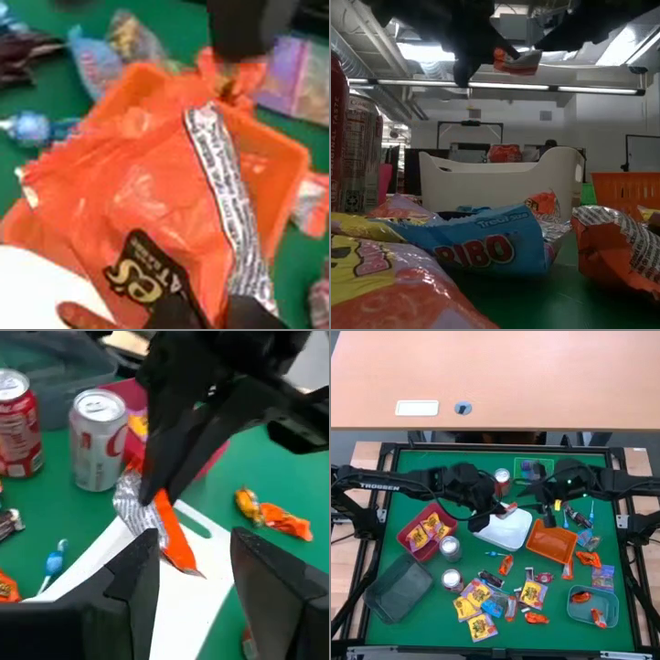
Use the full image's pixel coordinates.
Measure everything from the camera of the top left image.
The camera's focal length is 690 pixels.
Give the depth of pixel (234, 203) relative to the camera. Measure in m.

Looks like 0.11 m.

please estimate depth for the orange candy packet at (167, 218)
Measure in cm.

That's 11 cm.

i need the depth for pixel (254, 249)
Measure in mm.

That's 113 mm.

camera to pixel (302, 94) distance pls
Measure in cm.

It's 50 cm away.

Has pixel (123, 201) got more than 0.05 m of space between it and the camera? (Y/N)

Y.

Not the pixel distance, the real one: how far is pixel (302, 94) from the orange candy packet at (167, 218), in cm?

The distance is about 40 cm.

